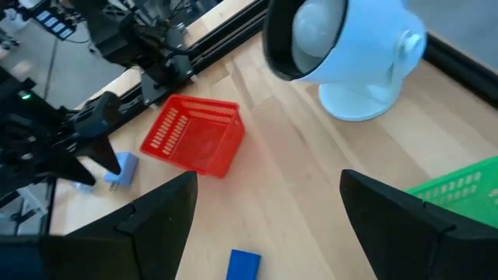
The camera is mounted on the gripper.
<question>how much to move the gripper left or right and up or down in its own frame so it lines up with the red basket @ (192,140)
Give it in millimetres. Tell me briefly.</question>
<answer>The gripper should go 109 mm left and 105 mm down.</answer>
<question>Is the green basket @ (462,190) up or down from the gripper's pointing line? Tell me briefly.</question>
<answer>The gripper should go down.</answer>
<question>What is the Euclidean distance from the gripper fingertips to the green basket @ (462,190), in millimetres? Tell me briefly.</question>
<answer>Something like 229 mm.</answer>
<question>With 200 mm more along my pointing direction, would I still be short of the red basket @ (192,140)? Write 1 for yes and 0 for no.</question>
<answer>1</answer>
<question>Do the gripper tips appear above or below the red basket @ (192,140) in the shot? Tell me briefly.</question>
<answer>The gripper tips appear below the red basket @ (192,140) in the shot.</answer>
